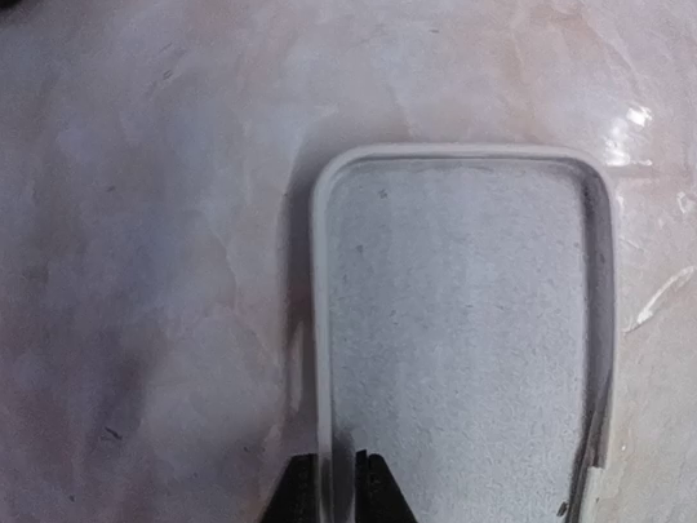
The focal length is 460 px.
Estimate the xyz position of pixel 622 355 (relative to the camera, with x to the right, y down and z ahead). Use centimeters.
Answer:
(7.7, 2.7, 11.0)

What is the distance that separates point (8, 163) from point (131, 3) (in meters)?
0.068

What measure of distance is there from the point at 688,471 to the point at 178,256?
0.172 metres

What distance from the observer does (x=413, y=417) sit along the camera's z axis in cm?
11.2

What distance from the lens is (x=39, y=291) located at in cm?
12.1

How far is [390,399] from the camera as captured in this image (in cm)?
11.2

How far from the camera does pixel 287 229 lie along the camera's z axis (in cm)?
11.6

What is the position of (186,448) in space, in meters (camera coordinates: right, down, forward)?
(-0.046, 0.054, 0.118)

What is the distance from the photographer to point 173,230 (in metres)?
0.118

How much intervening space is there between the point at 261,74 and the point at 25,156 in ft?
0.278

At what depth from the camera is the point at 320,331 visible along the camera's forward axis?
0.373 feet

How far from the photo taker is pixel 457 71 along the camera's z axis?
0.369ft

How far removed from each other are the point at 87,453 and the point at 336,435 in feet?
0.270

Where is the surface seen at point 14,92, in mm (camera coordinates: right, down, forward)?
(-116, -58, 122)

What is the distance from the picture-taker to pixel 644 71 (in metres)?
0.108

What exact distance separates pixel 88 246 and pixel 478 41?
0.126 m

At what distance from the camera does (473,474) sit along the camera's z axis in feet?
0.365

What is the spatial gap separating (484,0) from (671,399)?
0.129 metres
